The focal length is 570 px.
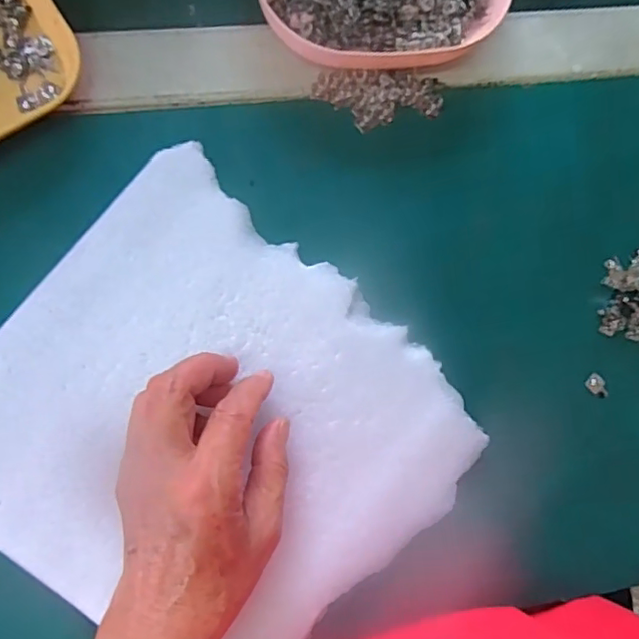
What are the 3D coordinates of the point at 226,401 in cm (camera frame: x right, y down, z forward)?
(-4.3, 3.9, 25.2)

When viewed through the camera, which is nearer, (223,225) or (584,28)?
(223,225)

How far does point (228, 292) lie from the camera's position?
0.298m

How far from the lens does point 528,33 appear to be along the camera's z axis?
0.355m

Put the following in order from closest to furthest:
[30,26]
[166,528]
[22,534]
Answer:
1. [166,528]
2. [22,534]
3. [30,26]

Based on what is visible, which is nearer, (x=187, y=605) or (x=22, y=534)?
(x=187, y=605)

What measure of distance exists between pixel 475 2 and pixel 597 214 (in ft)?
0.442

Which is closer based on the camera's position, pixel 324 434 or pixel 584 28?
pixel 324 434

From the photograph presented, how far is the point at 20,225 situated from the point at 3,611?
20.0 centimetres

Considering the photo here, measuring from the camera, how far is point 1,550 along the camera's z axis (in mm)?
258

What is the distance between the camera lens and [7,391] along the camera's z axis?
0.267 meters

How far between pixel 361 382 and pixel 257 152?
13.6 centimetres

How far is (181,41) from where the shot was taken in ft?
1.053

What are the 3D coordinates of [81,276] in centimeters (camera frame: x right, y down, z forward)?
(-12.0, -1.9, 28.3)

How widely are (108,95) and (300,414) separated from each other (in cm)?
19.2

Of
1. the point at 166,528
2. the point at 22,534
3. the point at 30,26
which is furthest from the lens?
the point at 30,26

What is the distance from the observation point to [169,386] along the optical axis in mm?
240

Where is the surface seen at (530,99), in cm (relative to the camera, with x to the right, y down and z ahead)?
(11.8, -12.0, 35.5)

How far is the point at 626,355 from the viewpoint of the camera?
353 millimetres

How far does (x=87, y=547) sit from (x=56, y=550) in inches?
0.60

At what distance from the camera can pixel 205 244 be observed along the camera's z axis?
0.296 m

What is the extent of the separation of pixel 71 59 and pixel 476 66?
214 millimetres

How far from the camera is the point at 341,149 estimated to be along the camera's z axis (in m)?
0.332
